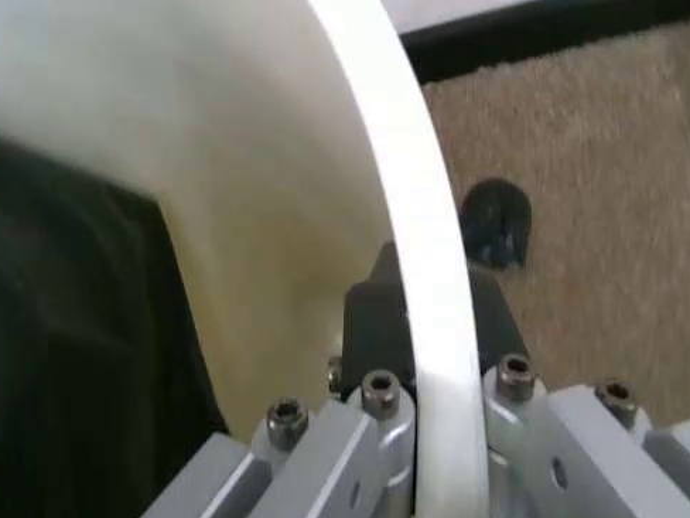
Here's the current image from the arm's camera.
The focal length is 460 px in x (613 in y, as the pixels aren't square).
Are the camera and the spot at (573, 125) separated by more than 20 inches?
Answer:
No.
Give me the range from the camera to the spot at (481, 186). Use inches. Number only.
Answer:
15.6
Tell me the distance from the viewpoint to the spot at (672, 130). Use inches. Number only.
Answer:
14.3
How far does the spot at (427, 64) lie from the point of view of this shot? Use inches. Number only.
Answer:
16.2
